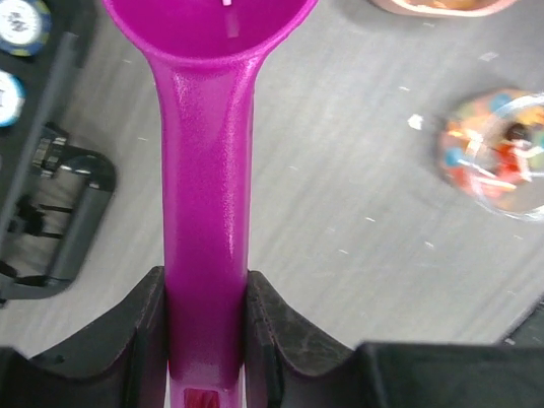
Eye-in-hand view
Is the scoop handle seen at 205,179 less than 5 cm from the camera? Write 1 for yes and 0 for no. 0
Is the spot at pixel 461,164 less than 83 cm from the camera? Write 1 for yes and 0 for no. 1
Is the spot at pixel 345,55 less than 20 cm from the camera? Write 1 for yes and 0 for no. 0
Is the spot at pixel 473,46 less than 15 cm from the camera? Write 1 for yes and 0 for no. 0
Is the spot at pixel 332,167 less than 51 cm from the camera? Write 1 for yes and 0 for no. 1
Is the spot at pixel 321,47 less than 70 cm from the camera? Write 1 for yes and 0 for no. 1
